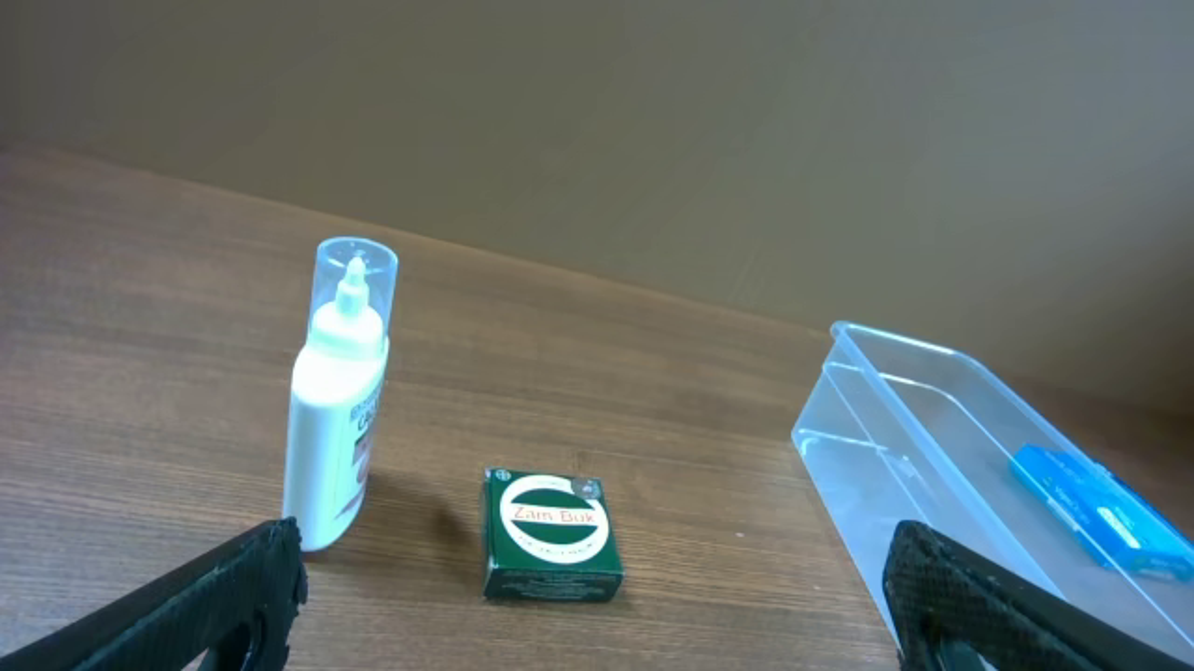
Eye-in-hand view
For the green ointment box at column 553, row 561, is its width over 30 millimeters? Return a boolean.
True
